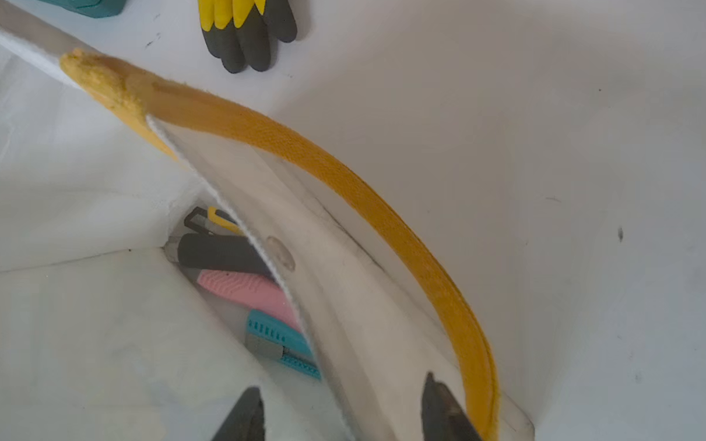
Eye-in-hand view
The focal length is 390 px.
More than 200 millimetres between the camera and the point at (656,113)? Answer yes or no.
Yes.
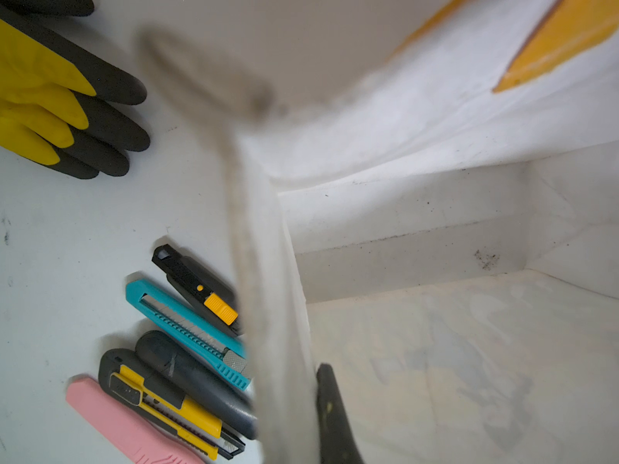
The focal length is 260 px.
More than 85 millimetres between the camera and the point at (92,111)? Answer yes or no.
Yes.
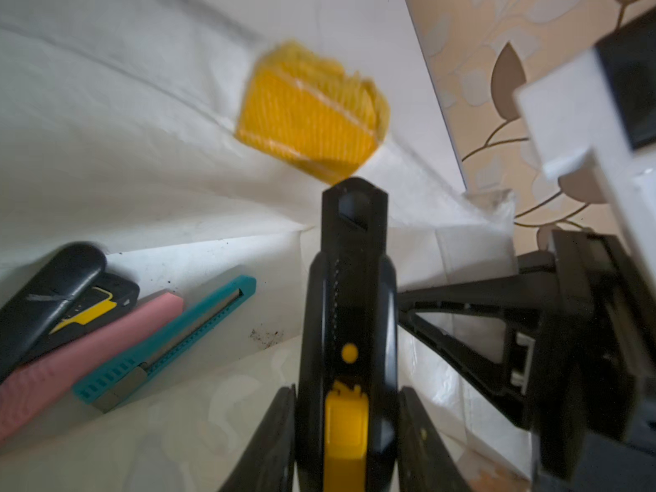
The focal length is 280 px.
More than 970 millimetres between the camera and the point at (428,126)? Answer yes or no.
No.
